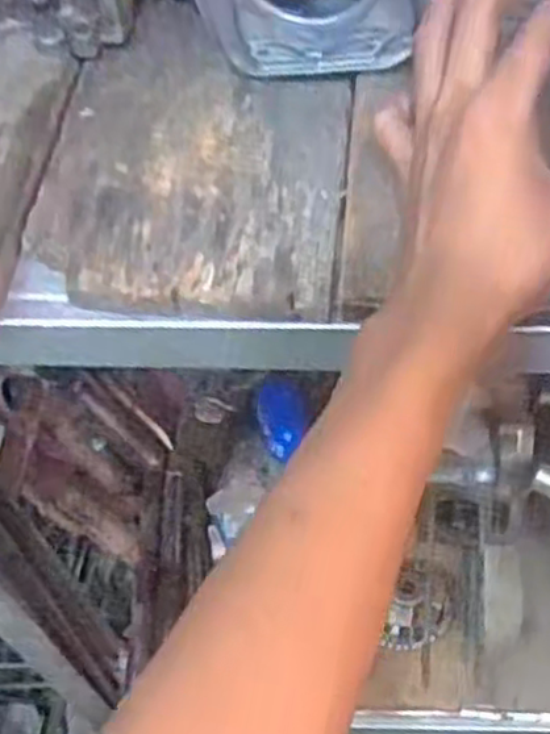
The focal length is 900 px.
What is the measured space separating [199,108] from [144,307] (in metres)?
0.138

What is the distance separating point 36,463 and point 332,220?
0.502m

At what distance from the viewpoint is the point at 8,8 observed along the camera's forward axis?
57.5cm

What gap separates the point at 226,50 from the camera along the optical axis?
1.820 ft

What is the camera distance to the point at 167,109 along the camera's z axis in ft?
1.767

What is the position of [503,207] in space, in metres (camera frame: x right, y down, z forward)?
(0.092, -0.061, 0.374)

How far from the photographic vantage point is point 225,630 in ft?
1.011

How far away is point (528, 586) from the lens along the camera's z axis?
2.897ft

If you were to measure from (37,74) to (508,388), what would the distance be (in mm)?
523

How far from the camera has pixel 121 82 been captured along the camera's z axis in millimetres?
556

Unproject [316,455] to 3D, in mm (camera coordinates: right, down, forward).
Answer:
(16, 35, 346)

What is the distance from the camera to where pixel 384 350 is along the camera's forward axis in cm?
37.4

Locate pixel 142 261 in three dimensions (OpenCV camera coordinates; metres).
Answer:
(-0.060, -0.045, 0.462)

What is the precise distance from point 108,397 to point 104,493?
0.123 meters

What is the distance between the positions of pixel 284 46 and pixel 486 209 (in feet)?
0.691

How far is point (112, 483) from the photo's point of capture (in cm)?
104.3

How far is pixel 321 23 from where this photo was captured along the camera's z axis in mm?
535
